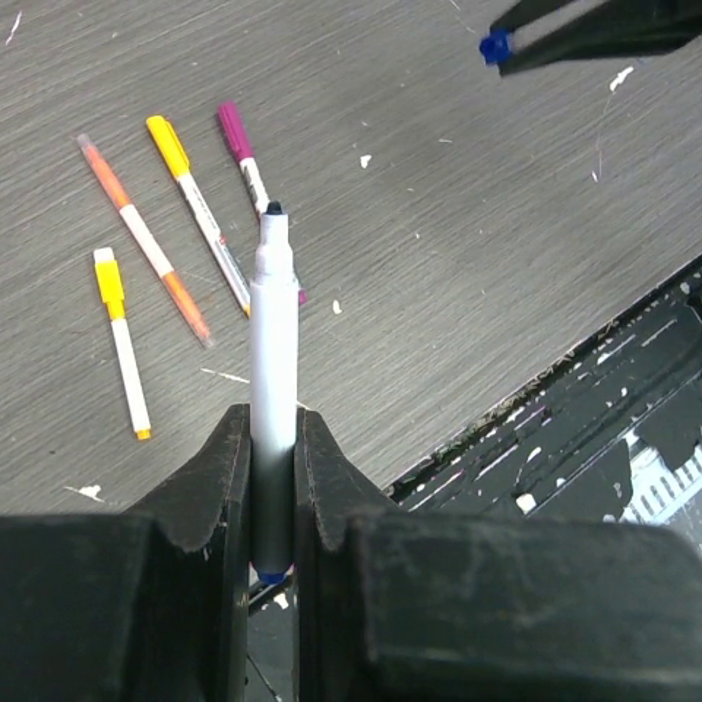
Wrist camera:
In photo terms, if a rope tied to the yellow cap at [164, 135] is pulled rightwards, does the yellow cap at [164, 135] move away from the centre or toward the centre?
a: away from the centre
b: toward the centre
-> b
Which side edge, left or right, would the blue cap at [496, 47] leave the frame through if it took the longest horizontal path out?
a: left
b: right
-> a
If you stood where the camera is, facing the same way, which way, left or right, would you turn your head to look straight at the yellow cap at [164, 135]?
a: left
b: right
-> a
